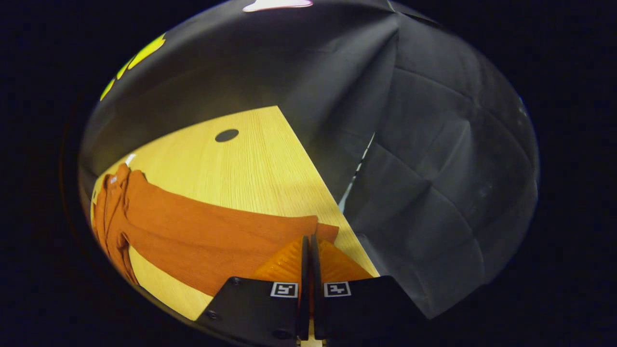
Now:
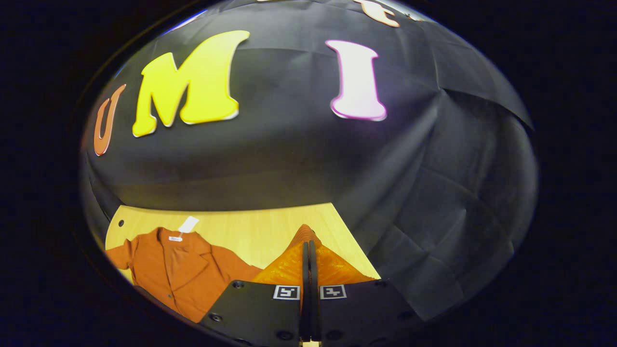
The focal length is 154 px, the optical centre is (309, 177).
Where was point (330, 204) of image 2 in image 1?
[276, 108]
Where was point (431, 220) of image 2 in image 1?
[425, 130]
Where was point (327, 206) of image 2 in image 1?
[271, 111]
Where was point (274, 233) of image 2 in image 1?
[192, 143]
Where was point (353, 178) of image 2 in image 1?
[297, 70]
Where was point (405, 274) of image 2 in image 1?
[400, 218]
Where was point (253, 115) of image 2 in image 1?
out of view
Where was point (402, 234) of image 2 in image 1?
[388, 157]
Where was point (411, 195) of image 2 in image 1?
[391, 101]
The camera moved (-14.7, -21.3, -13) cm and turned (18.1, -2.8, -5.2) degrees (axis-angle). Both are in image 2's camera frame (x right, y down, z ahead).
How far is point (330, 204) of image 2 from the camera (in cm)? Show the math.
In image 1: (276, 108)
Lens distortion: too large to triangulate
Depth by eye ~ 58.7 cm
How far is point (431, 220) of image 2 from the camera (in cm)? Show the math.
In image 1: (425, 130)
Lens distortion: too large to triangulate
Depth by eye ~ 46.6 cm
